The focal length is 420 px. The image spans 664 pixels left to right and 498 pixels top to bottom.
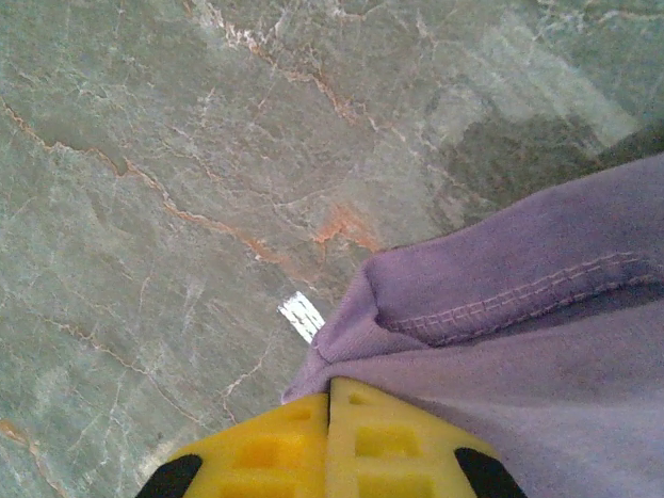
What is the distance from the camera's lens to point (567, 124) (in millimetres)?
78

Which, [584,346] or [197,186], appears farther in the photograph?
[197,186]

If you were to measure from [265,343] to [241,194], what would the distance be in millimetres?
39

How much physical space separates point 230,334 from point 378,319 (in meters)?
0.043

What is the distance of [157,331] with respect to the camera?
0.403 ft

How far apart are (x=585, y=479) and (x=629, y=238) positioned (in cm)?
4.6

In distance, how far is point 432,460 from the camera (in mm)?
61

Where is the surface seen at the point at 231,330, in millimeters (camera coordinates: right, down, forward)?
(-27, 22, 113)

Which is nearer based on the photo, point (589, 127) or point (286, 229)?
point (589, 127)

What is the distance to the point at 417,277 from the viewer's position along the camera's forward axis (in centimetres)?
9.1

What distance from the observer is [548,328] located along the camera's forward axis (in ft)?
0.271

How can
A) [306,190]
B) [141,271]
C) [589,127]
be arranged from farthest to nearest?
[141,271], [306,190], [589,127]

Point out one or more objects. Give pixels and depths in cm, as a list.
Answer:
- lavender shirt (521, 343): 8.3 cm

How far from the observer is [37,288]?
13.9 cm

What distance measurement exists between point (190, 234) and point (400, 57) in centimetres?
6.9

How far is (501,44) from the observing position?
0.080 metres

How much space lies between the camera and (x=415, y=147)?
0.290 ft

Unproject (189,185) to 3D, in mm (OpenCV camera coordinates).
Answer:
(-38, -17, 110)
